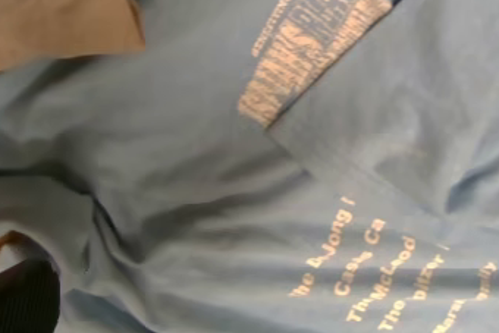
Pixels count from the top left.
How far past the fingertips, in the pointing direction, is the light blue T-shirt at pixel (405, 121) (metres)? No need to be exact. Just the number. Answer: 0.15
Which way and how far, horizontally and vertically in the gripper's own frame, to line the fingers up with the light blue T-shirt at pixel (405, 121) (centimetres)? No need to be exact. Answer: 6 to the right; 4 down
